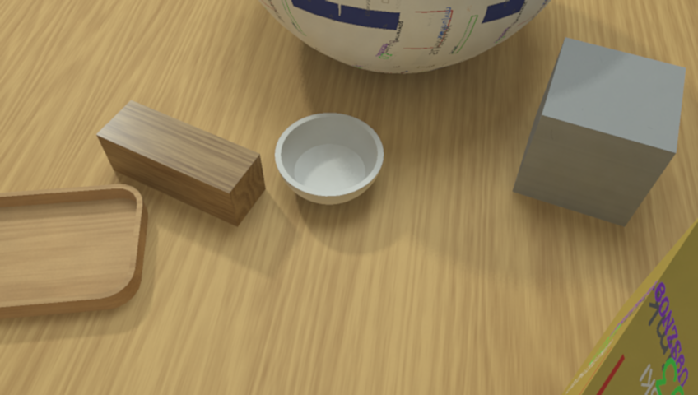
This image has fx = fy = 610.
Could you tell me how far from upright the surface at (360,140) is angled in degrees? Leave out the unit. 23
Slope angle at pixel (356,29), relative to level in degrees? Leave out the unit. 78
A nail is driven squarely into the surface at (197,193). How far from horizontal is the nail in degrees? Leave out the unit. 0
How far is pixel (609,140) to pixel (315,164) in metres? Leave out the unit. 0.134
